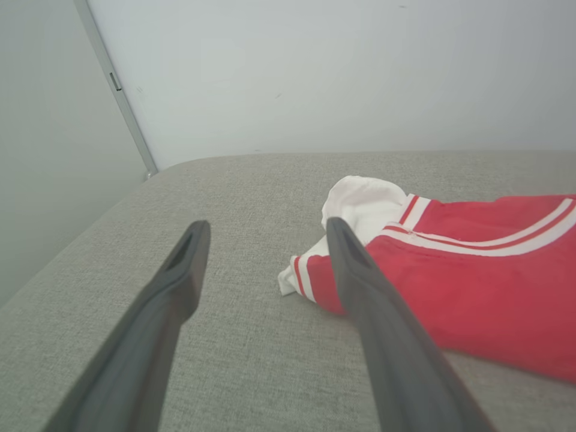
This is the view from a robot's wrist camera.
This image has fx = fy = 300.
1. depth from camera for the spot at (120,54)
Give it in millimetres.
575mm
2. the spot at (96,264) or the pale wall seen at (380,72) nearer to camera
the spot at (96,264)
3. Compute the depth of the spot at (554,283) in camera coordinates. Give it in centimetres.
16.8cm
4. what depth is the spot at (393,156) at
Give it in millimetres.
380mm
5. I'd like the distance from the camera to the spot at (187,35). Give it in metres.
0.525m
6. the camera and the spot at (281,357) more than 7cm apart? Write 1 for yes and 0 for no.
1
